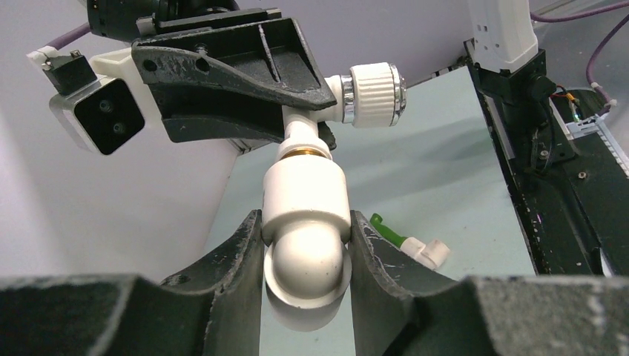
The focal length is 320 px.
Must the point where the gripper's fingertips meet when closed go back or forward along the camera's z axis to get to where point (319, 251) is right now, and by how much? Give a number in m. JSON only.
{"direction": "back", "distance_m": 0.038}

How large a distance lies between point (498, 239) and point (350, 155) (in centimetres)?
36.6

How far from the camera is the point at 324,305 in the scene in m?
0.113

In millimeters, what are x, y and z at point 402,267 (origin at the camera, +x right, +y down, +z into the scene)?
(22, 23, 83)

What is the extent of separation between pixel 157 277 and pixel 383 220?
0.525 metres

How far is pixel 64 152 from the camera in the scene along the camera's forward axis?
2.069ft

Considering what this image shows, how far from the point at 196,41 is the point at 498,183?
1.591 feet

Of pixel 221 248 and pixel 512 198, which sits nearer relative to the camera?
pixel 221 248

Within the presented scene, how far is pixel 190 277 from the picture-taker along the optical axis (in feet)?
0.243

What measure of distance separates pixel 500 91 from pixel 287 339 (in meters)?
0.509

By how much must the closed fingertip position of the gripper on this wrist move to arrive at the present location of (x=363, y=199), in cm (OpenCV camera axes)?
(9.4, 2.3, 48.6)

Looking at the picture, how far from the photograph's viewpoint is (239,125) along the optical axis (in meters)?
0.205

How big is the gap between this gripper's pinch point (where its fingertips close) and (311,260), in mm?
41

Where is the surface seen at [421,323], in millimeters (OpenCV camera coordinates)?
(17, 23, 51)

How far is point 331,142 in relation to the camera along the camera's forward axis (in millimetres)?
186

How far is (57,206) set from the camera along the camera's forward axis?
0.596m

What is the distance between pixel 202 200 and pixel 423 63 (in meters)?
0.693

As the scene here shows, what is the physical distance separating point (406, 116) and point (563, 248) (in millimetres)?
402

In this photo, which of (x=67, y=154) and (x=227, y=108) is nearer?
(x=227, y=108)

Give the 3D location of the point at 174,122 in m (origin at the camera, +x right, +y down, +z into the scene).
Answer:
(-0.096, -0.038, 0.215)

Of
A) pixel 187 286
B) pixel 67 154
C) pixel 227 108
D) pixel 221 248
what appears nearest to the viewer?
pixel 187 286

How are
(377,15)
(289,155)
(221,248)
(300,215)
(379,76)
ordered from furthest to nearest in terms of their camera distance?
(377,15) > (379,76) > (289,155) > (300,215) > (221,248)

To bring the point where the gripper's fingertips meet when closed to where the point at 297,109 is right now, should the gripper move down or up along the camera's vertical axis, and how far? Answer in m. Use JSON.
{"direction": "up", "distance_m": 0.056}

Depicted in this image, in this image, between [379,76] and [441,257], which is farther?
[441,257]

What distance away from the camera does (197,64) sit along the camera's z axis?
0.184m

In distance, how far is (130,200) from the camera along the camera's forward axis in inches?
28.30

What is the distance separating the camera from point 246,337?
0.083 m
